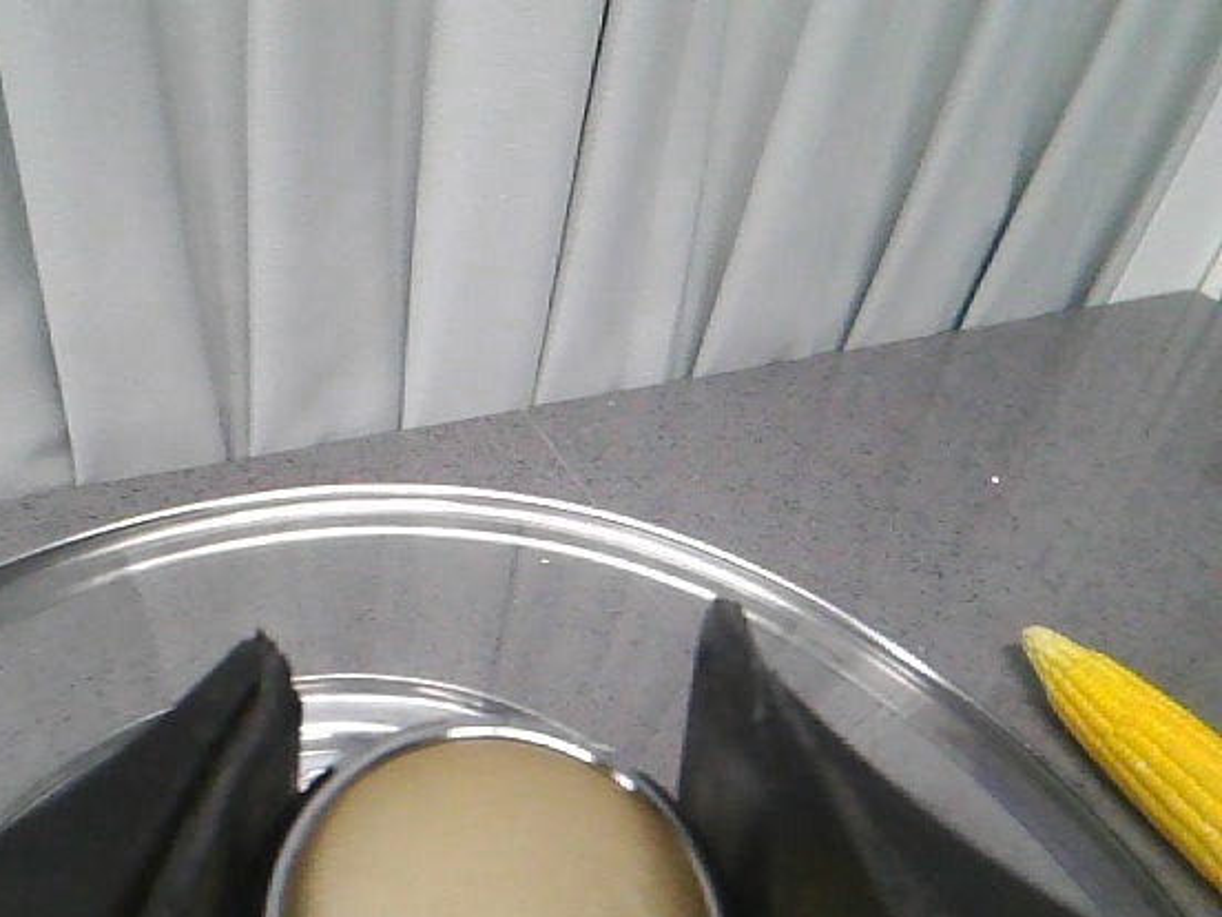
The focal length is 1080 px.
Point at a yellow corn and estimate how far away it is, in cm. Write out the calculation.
Pixel: (1145, 740)
Edge pixels: (1109, 773), (1181, 704)
Apparent size = √((1181 - 1109)² + (773 - 704)²) = 100 px
Actual size ≈ 4.6 cm
Depth = focal length · actual size / apparent size = 1080 · 4.6 / 100 = 49.7 cm
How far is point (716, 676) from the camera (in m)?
0.121
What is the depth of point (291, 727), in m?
0.114
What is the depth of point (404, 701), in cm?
27.6
